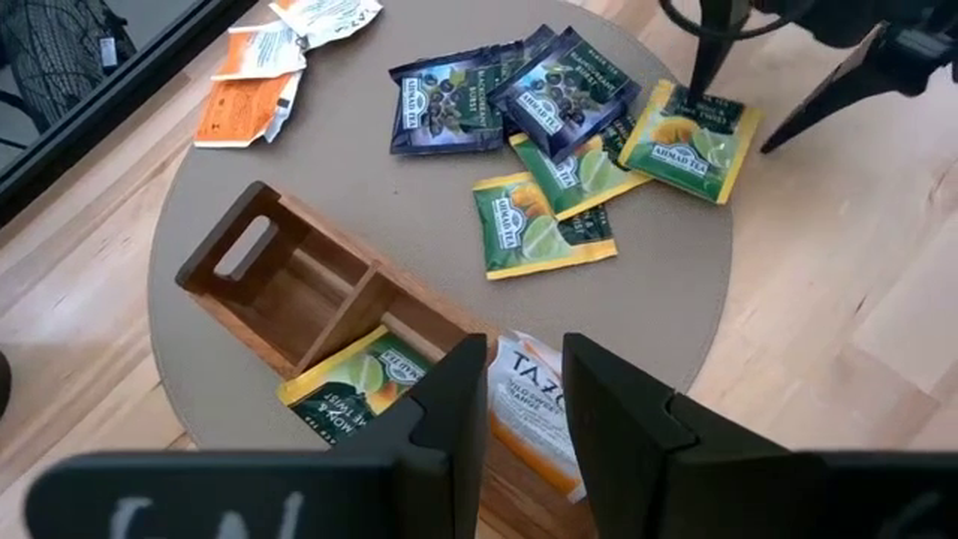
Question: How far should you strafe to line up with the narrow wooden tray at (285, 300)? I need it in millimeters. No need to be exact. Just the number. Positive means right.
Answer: -132

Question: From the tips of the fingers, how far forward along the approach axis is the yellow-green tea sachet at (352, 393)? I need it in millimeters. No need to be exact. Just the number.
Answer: 102

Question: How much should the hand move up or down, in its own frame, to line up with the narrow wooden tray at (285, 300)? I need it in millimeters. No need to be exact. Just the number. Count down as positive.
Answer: 61

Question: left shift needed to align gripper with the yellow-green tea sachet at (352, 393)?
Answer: Yes

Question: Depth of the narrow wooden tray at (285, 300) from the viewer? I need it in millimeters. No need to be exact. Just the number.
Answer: 297

